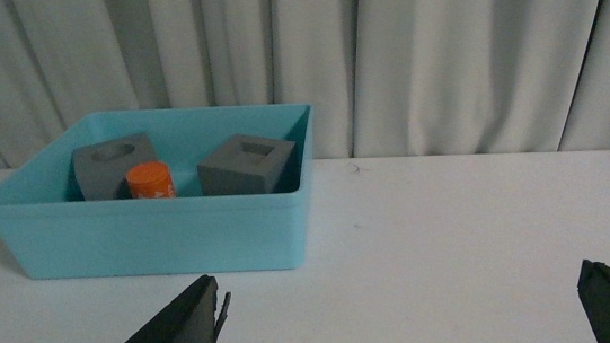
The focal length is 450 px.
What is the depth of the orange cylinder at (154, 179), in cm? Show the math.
Actual span ~ 4.8 cm
Edge pixels: (125, 179), (171, 179)
Span in pixels = 171 - 125 = 46 px
Depth = focal length * actual span / span in pixels = 450 * 4.8 / 46 = 47.0 cm
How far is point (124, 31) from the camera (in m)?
0.60
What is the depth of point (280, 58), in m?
0.60
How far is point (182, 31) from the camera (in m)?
0.58
